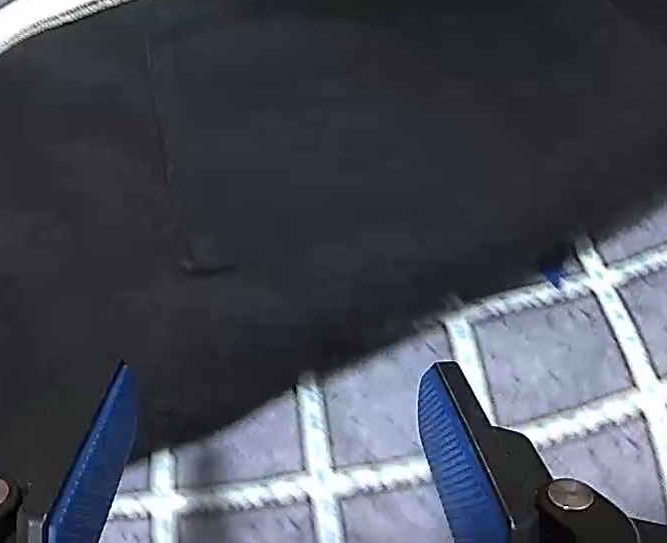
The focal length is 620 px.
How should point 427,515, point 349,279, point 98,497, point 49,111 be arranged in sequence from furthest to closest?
point 49,111 > point 349,279 > point 427,515 > point 98,497

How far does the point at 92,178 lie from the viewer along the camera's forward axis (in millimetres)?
198

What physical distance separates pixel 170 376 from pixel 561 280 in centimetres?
10.9

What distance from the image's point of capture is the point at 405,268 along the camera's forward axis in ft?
0.524

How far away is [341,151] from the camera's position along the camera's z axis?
0.596 feet

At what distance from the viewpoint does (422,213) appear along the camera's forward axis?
16.6 centimetres

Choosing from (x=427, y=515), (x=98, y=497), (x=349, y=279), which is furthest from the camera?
(x=349, y=279)

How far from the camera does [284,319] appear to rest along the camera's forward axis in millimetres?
161

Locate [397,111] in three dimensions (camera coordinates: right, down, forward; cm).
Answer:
(2.0, -4.9, 18.5)

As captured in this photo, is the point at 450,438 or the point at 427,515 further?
the point at 427,515

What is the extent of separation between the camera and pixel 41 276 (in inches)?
7.04

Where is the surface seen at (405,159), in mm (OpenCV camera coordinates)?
(21, -32, 176)

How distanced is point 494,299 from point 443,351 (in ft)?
0.067

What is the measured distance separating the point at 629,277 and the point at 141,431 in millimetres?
139

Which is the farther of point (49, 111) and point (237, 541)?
point (49, 111)

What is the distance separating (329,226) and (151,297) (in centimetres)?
5.4

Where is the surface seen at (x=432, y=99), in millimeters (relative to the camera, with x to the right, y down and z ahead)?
(31, -53, 184)

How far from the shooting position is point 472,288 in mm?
166

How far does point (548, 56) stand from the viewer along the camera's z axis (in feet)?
0.591

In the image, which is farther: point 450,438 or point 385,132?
point 385,132

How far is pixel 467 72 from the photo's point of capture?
18.6 cm

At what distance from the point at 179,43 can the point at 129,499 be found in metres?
0.170

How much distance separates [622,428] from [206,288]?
0.116m
